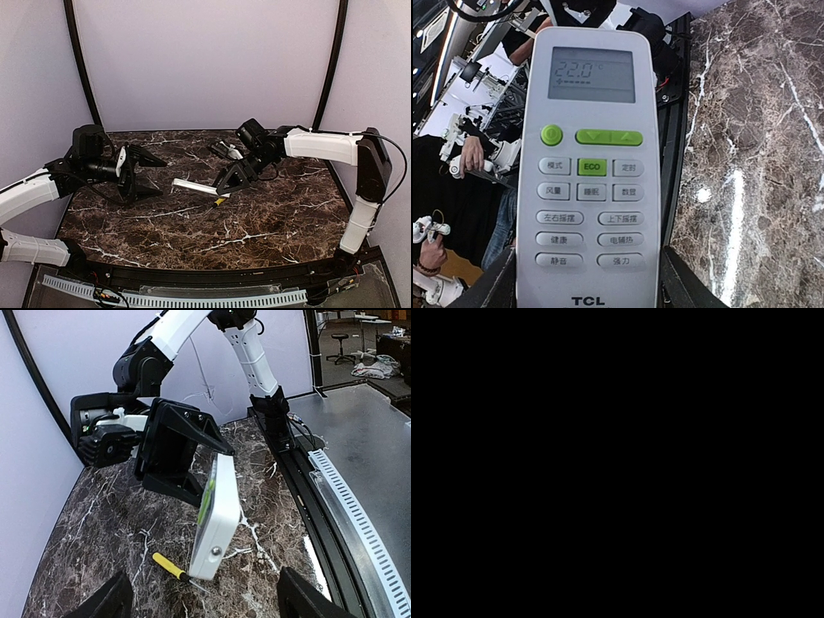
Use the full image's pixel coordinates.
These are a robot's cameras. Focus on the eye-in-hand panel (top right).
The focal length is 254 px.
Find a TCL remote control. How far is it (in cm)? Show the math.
Pixel: (591, 174)
Endpoints: (521, 167), (659, 167)
Span in the image = 659 − 521 = 138 px
Real span ≈ 5.4 cm
Depth = focal length × real span / span in the image = 254 × 5.4 / 138 = 9.9 cm
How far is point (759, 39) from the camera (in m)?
0.350
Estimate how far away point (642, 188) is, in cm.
9.4
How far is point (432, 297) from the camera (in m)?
0.681
